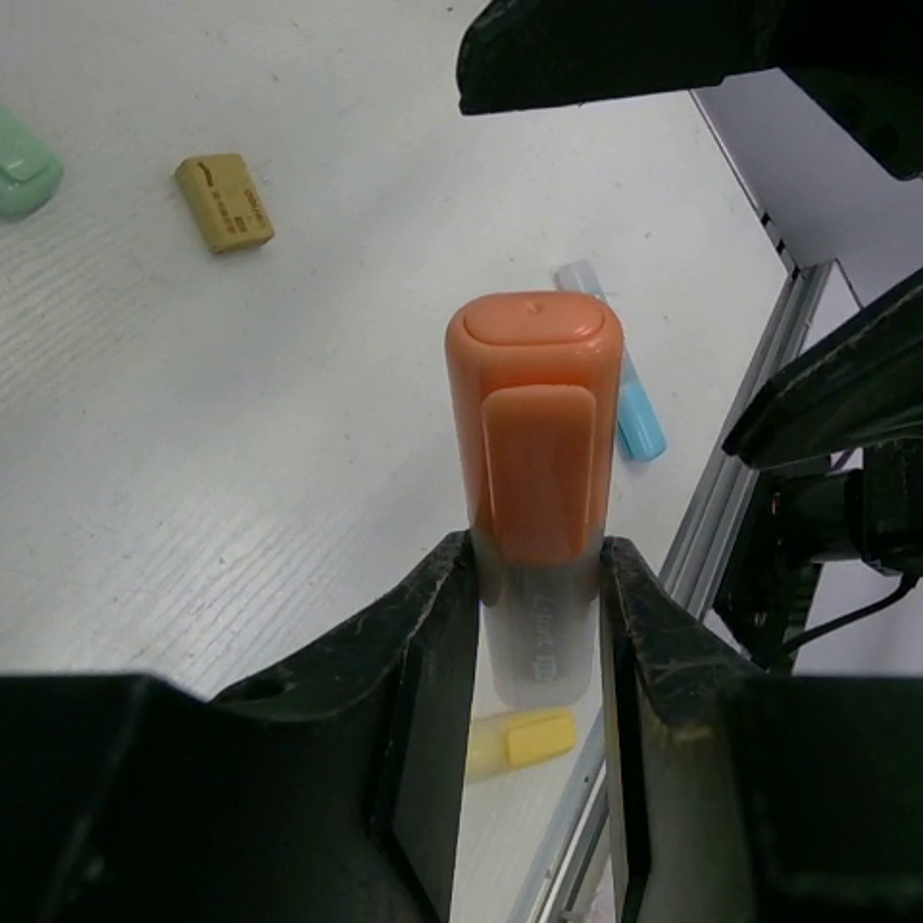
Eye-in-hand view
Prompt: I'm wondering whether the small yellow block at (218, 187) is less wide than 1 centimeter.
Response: no

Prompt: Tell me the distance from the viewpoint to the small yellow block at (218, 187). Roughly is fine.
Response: 27 centimeters

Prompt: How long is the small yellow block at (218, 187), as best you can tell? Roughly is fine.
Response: 3 centimeters

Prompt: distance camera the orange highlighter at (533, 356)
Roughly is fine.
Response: 9 centimeters

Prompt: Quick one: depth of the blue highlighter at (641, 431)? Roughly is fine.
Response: 42 centimeters

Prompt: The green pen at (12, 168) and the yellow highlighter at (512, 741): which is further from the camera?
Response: the yellow highlighter

